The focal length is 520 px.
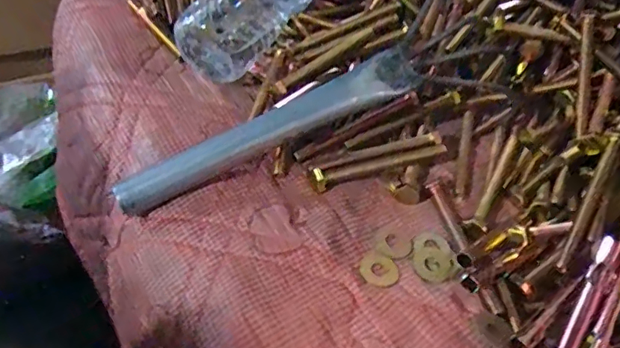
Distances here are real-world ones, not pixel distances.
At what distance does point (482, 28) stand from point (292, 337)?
0.956 ft

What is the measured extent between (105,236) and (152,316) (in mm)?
83

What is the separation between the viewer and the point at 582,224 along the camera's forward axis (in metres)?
0.325

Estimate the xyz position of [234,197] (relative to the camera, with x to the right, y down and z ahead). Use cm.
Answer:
(-5.0, 1.5, 34.3)

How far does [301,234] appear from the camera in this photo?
1.080 feet

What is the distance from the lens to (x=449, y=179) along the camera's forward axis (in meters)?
0.382

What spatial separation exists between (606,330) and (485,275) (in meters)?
0.069

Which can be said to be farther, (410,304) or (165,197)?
(165,197)

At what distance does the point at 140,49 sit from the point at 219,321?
0.828ft

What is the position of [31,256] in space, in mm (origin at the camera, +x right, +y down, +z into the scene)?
(-360, 106, 667)

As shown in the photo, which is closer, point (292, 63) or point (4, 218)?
point (292, 63)

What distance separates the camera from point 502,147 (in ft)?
1.334

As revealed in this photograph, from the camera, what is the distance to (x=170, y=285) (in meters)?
0.317

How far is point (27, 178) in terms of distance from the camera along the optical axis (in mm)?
669

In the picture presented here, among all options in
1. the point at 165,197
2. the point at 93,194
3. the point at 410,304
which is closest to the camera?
the point at 410,304

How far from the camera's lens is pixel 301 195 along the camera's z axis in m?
0.350

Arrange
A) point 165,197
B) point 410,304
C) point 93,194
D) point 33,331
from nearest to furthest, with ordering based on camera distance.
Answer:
point 410,304 < point 165,197 < point 93,194 < point 33,331

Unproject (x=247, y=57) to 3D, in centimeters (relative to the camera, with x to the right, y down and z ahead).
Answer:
(-4.9, -9.2, 40.6)

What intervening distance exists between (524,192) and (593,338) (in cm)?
11.9

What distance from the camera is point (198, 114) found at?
39.0cm

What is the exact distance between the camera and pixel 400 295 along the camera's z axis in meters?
0.311

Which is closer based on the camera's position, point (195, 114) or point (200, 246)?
point (200, 246)
